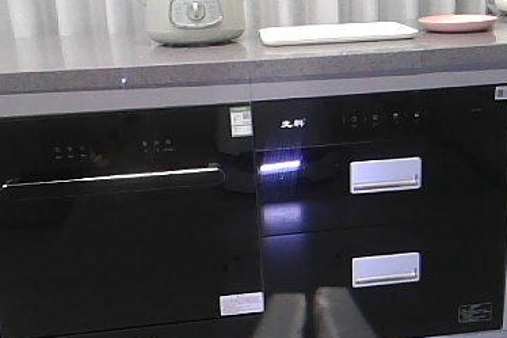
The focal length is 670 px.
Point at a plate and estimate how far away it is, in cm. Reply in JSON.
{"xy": [438, 22], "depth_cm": 165.3}
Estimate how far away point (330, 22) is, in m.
1.993
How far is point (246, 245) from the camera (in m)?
1.493
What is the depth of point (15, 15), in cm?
189.4
